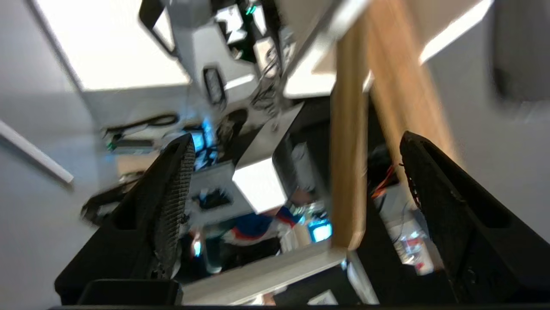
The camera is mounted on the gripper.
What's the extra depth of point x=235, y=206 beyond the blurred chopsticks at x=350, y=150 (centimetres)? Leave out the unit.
32.1
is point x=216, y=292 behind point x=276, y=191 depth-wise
yes
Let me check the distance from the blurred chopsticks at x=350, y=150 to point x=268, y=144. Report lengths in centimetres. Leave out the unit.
24.4
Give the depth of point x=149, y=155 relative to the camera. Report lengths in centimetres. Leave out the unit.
153.0
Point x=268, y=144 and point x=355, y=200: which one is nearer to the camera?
point x=355, y=200
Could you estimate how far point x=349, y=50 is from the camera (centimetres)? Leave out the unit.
10.9
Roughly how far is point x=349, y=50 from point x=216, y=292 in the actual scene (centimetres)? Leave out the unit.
109.7
